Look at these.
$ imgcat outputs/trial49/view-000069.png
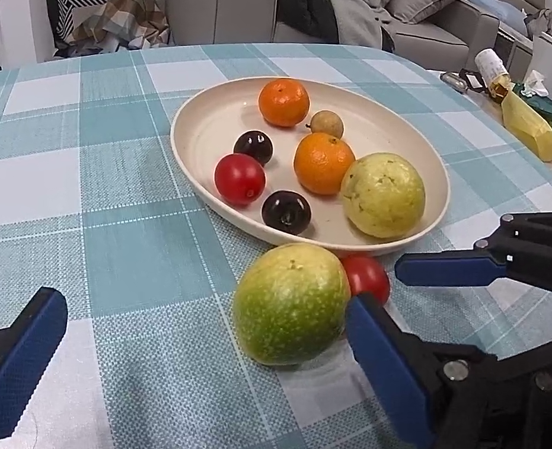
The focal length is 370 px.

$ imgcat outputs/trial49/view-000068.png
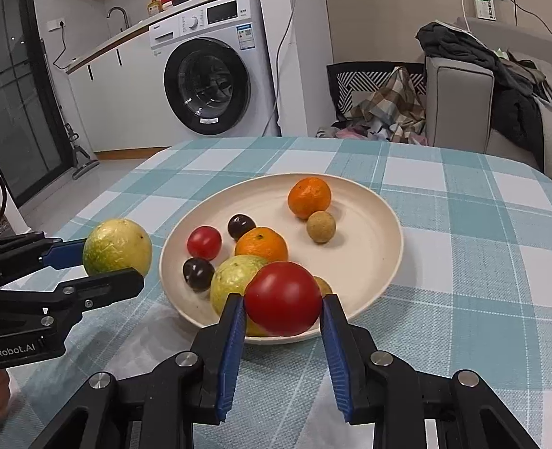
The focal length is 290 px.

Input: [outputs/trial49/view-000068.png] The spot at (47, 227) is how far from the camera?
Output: Along the camera's viewing axis, the spot at (47, 227) is 1415 mm out.
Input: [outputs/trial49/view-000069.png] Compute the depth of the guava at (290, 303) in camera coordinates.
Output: The distance from the camera to the guava at (290, 303) is 129 mm.
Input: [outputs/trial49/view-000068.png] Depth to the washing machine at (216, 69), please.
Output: The image puts the washing machine at (216, 69) at a depth of 1417 mm.
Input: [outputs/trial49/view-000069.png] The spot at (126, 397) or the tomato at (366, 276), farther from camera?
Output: Measured from the camera, the farther of the spot at (126, 397) and the tomato at (366, 276) is the tomato at (366, 276).
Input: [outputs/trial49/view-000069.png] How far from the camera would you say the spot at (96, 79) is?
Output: The image puts the spot at (96, 79) at a depth of 314 mm.
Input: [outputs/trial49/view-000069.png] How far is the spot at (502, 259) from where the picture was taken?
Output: Measured from the camera, the spot at (502, 259) is 159 mm away.
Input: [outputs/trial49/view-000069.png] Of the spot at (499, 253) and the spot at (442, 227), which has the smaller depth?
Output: Looking at the spot at (499, 253) and the spot at (442, 227), the camera sits closer to the spot at (499, 253).
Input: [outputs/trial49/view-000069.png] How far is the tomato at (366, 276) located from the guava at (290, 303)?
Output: Measured point to point, the tomato at (366, 276) and the guava at (290, 303) are 50 mm apart.
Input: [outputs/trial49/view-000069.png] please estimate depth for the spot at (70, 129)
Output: The image puts the spot at (70, 129) at a depth of 248 mm.
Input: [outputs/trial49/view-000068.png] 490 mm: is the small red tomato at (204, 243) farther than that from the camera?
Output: no
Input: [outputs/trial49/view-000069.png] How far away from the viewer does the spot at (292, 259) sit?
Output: The depth at the spot at (292, 259) is 139 mm.
